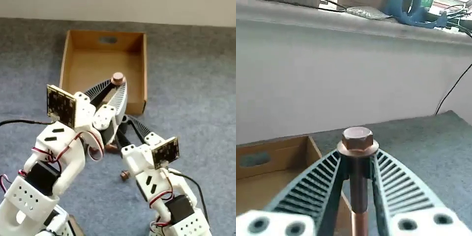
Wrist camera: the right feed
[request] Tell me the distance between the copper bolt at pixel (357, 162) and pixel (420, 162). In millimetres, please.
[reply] 439 millimetres
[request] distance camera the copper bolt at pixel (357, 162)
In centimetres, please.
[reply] 12.1 centimetres
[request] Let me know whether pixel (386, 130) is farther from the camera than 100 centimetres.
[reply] no
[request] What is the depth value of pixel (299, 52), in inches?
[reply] 18.5 inches
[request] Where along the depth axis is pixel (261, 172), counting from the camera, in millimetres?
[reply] 452 millimetres
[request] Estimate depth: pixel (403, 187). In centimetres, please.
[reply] 9.3 centimetres
